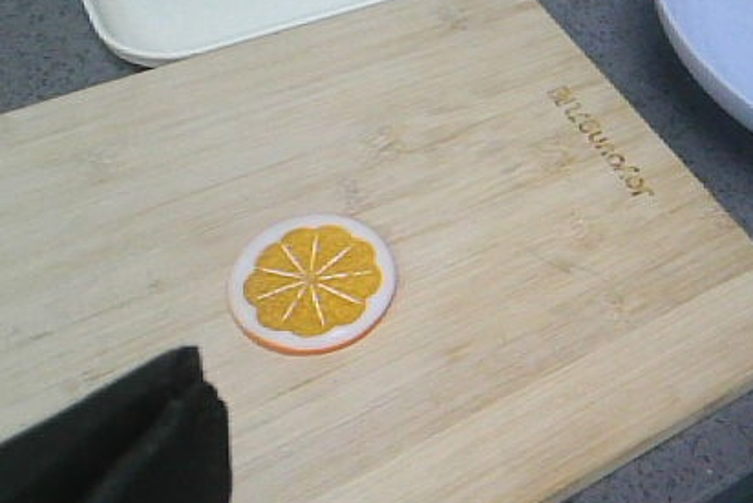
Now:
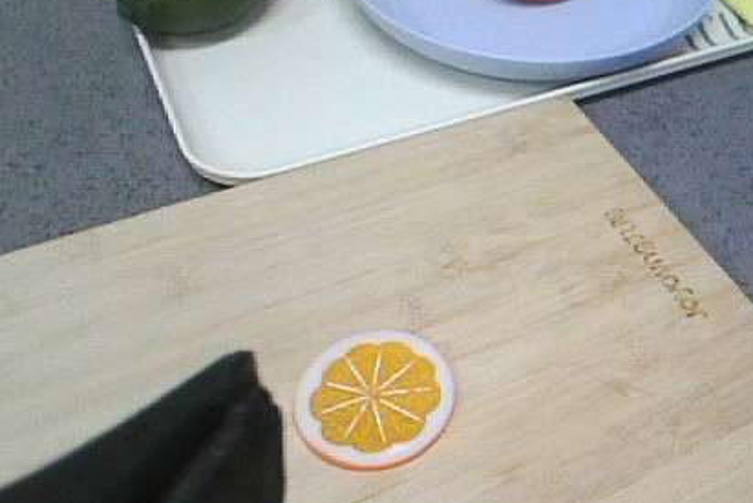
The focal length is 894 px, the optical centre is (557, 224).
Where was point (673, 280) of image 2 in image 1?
[618, 159]
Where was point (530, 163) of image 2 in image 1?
[471, 41]
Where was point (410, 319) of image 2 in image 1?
[347, 202]
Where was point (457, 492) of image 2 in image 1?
[400, 374]
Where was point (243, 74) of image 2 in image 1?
out of view
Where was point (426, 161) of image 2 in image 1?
[360, 40]
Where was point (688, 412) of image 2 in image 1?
[633, 289]
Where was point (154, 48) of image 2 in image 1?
out of view
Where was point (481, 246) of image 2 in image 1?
[420, 127]
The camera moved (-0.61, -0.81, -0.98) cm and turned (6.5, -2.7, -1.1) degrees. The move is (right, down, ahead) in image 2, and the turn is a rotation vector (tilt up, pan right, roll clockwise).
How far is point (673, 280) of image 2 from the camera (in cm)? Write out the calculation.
Same point in image 1: (618, 159)
Lens distortion: small
Without the rotation = (618, 159) rotated by (-6.5, 2.7, 1.1) degrees = (661, 262)
Disparity in y = 262 - 280 = -18 px
Pixels from centre = 262 - 224 = 38 px
Depth = (focal length * move down - pixels from centre * move ahead) / disparity = (894 * (-0.81) - 38 * (-0.98)) / (-18) = (-724.14 - (-37.24)) / (-18) = -686.9 / (-18) = 38.2 cm
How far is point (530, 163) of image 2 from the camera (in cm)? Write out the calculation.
Same point in image 1: (471, 41)
Lens distortion: small
Without the rotation = (471, 41) rotated by (-6.5, 2.7, 1.1) degrees = (517, 144)
Disparity in y = 144 - 163 = -19 px
Pixels from centre = 144 - 224 = -80 px
Depth = (focal length * move down - pixels from centre * move ahead) / disparity = (894 * (-0.81) - (-80) * (-0.98)) / (-19) = (-724.14 - 78.4) / (-19) = -802.54 / (-19) = 42.2 cm
